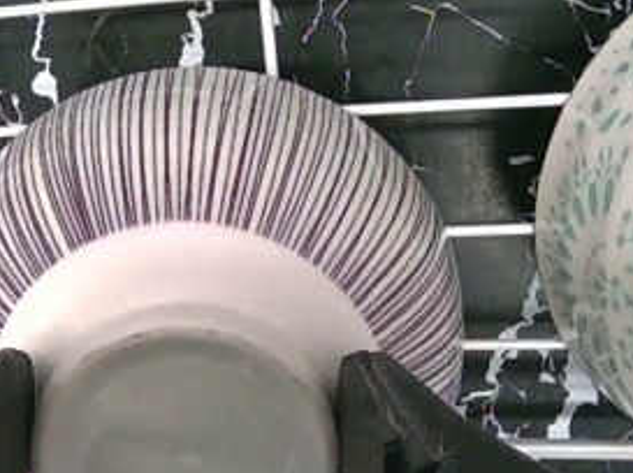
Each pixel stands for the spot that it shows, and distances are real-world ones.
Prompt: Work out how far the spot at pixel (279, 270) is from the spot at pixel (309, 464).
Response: Approximately 3.2 centimeters.

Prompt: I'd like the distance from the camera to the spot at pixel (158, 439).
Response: The camera is 14.0 centimeters from the spot at pixel (158, 439).

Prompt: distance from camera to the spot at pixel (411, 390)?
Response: It's 12.1 centimeters away.

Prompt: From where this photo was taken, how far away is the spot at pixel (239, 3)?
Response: About 22.6 centimeters.

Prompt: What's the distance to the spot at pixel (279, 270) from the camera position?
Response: Maybe 15.0 centimeters.

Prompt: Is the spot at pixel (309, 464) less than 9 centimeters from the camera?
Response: No

